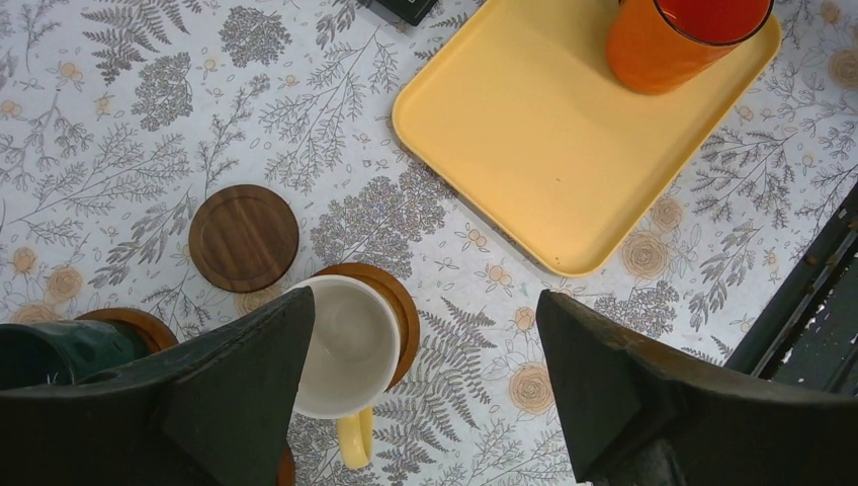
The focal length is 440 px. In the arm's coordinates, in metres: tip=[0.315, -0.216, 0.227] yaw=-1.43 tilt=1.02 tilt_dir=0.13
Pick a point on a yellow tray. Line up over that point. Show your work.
Yellow tray: at (562, 149)
Spot straight below the gripper: (423, 308)
Offset right in the picture ~ 0.119 m
Offset up in the picture ~ 0.137 m
Picture right, in the arm's axes = (cos(yaw), sin(yaw)) = (cos(-1.43), sin(-1.43)) = (0.140, -0.990)
Picture up, in the arm's axes = (-sin(yaw), cos(yaw)) = (0.990, 0.140)
Move = offset right * picture right + offset up * picture up = 0.119 * (0.140, -0.990) + 0.137 * (0.990, 0.140) = (0.152, -0.099) m
New position = tip + move = (0.315, -0.216) + (0.152, -0.099) = (0.467, -0.315) m
Length of the move = sqrt(0.152**2 + (-0.099)**2) = 0.181 m
Lined up already (within 0.02 m)? 0.181 >= 0.02, so no
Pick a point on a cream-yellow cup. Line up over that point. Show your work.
Cream-yellow cup: at (352, 354)
Spot straight below the gripper: (423, 308)
Offset right in the picture ~ -0.054 m
Offset up in the picture ~ -0.035 m
Picture right, in the arm's axes = (cos(yaw), sin(yaw)) = (cos(-1.43), sin(-1.43)) = (0.140, -0.990)
Picture up, in the arm's axes = (-sin(yaw), cos(yaw)) = (0.990, 0.140)
Move = offset right * picture right + offset up * picture up = -0.054 * (0.140, -0.990) + (-0.035) * (0.990, 0.140) = (-0.042, 0.049) m
New position = tip + move = (0.315, -0.216) + (-0.042, 0.049) = (0.273, -0.167) m
Length of the move = sqrt((-0.042)**2 + 0.049**2) = 0.065 m
Lined up already (within 0.02 m)? 0.065 >= 0.02, so no
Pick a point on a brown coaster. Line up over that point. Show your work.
Brown coaster: at (242, 243)
Spot straight below the gripper: (423, 308)
Offset right in the picture ~ -0.149 m
Offset up in the picture ~ 0.052 m
Picture right, in the arm's axes = (cos(yaw), sin(yaw)) = (cos(-1.43), sin(-1.43)) = (0.140, -0.990)
Picture up, in the arm's axes = (-sin(yaw), cos(yaw)) = (0.990, 0.140)
Move = offset right * picture right + offset up * picture up = -0.149 * (0.140, -0.990) + 0.052 * (0.990, 0.140) = (0.031, 0.155) m
New position = tip + move = (0.315, -0.216) + (0.031, 0.155) = (0.346, -0.061) m
Length of the move = sqrt(0.031**2 + 0.155**2) = 0.158 m
Lined up already (within 0.02 m)? 0.158 >= 0.02, so no
